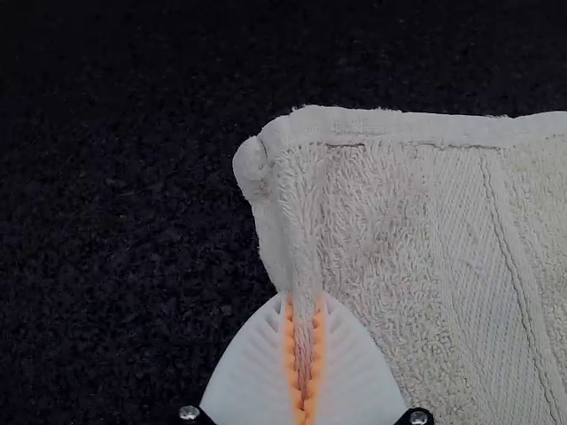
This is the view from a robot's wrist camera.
Ranking the spot at column 321, row 52 and the spot at column 185, row 354 by depth, the farther comes out as the spot at column 321, row 52.
Between the spot at column 266, row 70 and the spot at column 25, row 55, the distance is 3.8in.
The camera is separated from the spot at column 236, row 336 by 4.4in.
